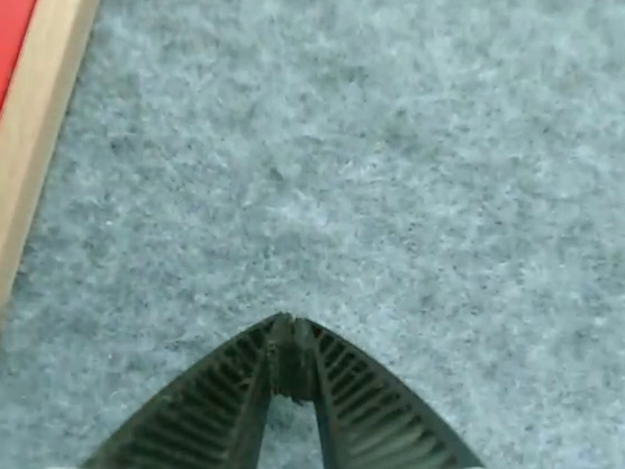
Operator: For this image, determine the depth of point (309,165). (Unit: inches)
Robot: 5.1
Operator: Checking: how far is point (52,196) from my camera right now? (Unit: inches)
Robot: 5.0
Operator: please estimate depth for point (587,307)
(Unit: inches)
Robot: 5.2
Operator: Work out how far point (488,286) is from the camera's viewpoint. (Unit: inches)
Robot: 5.2
